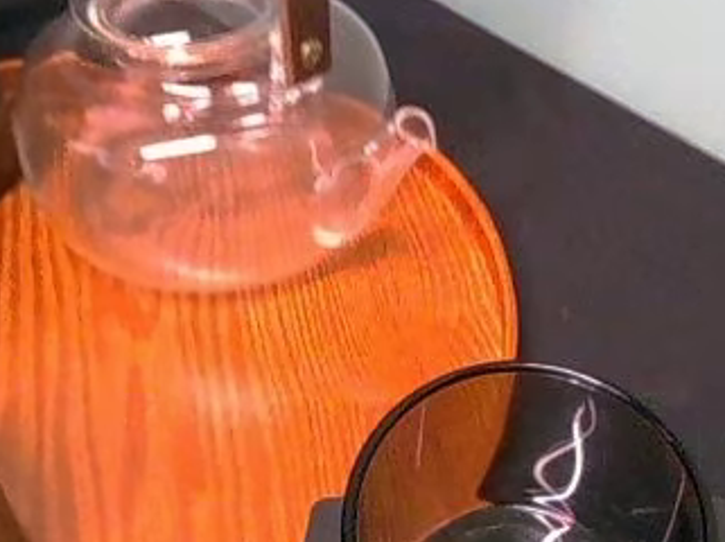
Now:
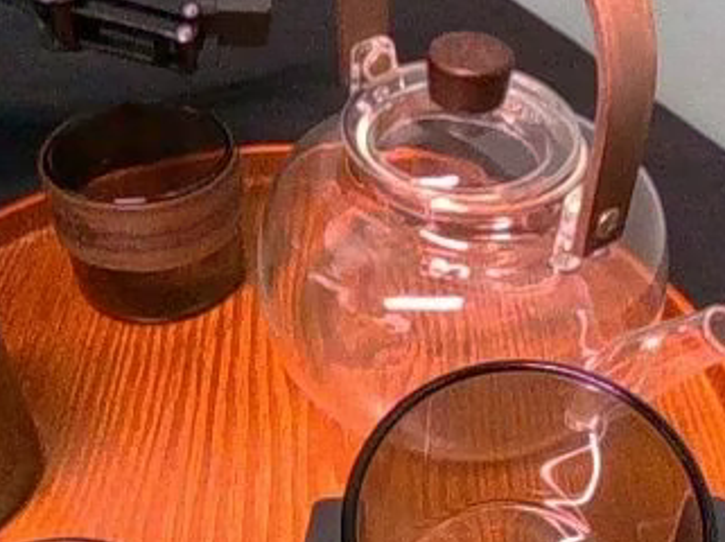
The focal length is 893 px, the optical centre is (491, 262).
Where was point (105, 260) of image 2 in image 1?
out of view
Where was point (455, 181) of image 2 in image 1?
[185, 37]
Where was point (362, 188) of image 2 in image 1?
[102, 57]
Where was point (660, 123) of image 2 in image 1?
[407, 0]
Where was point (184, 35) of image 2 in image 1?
out of view
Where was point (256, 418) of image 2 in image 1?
[43, 289]
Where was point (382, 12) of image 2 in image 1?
out of view
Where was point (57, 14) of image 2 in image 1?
out of view
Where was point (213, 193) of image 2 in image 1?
out of view
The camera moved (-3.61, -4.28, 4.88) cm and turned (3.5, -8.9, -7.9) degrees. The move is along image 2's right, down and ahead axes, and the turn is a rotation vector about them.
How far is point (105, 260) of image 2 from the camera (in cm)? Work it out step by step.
Same point in image 1: out of view, so can't triangulate
Depth by eye ~ 31.6 cm
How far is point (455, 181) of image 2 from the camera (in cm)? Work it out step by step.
Same point in image 1: (185, 37)
Lens distortion: small
Corrected for the turn = (185, 37) rotated by (-3.5, 8.9, 7.9) degrees = (364, 73)
Disparity in y = 73 - 181 = -108 px
Pixels from centre = 73 - 262 = -189 px
Depth = (focal length * move down - pixels from centre * move ahead) / disparity = (893 * (-4.28) - (-189) * 4.88) / (-108) = (-3822.04 - (-922.32)) / (-108) = -2899.72 / (-108) = 26.8 cm
